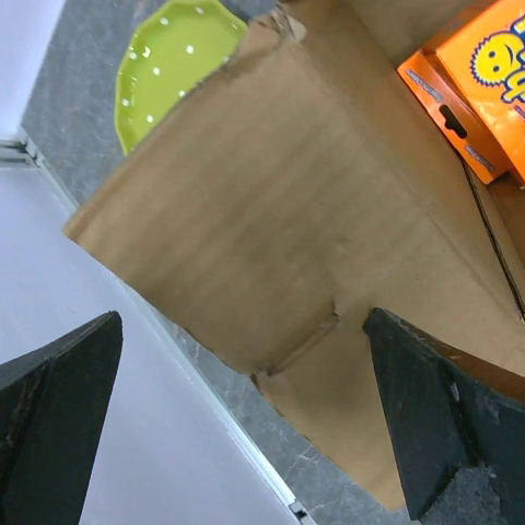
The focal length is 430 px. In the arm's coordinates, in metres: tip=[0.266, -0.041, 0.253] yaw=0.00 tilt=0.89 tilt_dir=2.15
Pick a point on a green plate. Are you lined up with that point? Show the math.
Green plate: at (189, 37)
Spot straight below the gripper: (245, 317)
Offset right in the image ≈ -0.223 m
Offset up in the image ≈ 0.194 m
Image right, in the arm's axes = (cos(yaw), sin(yaw)) = (cos(0.00), sin(0.00)) = (1.000, 0.000)
Image up, in the arm's axes = (-sin(yaw), cos(yaw)) = (0.000, 1.000)
Move = offset right × image right + offset up × image up = -0.223 × (1.000, 0.000) + 0.194 × (0.000, 1.000) = (-0.223, 0.194) m
New position = tip + move = (0.266, -0.041) + (-0.223, 0.194) = (0.043, 0.153) m
Distance to move = √((-0.223)² + 0.194²) = 0.296 m
Lined up (within 0.02 m)? 0.296 ≥ 0.02, so no
